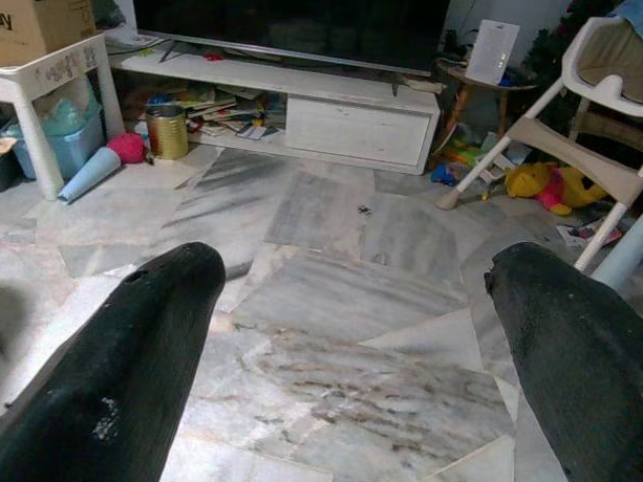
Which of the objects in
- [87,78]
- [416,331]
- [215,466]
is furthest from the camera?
[87,78]

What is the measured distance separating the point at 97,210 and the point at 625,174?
1447 mm

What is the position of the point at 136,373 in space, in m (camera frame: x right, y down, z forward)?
(-0.027, 0.019, 0.061)

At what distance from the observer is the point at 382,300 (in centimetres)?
111.4

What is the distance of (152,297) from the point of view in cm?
7.2

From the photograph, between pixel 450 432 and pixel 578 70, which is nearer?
pixel 450 432

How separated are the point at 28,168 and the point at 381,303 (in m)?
1.155

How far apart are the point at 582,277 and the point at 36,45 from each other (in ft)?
4.899

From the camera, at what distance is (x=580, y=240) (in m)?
1.403

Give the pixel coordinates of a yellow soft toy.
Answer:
(534, 181)

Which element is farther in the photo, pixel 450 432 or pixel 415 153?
pixel 415 153

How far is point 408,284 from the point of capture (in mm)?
1169

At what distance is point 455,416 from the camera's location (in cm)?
88.8

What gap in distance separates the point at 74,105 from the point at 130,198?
1.090 feet

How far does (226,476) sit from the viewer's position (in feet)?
2.482

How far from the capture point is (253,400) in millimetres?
868

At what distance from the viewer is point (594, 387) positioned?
2.63 inches

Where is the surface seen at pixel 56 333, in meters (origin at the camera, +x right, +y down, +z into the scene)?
(-0.585, 0.205, 0.939)
